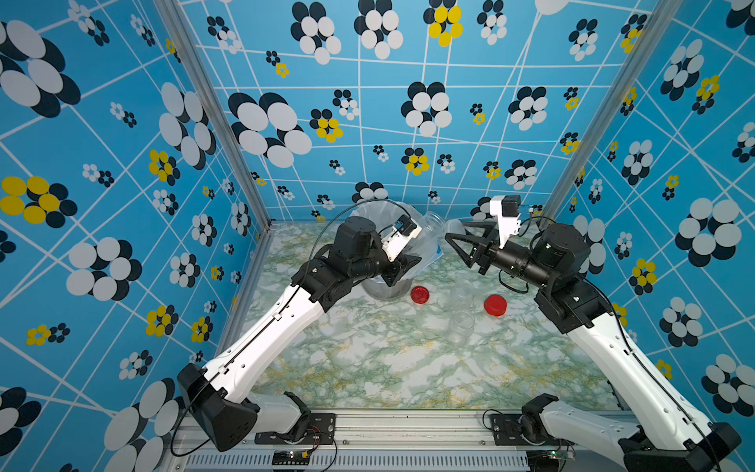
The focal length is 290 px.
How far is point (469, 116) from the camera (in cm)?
92.3
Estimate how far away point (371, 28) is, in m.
0.749
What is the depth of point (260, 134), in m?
0.962
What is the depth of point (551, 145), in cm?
100.0
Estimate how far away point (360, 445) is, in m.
0.737
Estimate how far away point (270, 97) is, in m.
0.875
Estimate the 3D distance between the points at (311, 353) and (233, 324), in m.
0.318
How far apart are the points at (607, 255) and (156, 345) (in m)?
1.295
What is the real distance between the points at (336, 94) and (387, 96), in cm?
15.5
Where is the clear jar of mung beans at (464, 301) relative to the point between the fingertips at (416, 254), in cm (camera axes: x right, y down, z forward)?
20.2, 16.9, 33.3
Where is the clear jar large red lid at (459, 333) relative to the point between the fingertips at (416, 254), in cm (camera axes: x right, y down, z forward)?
16.5, 25.8, 25.2
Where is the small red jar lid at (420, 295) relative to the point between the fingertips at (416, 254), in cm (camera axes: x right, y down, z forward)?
4.9, 14.9, 33.6
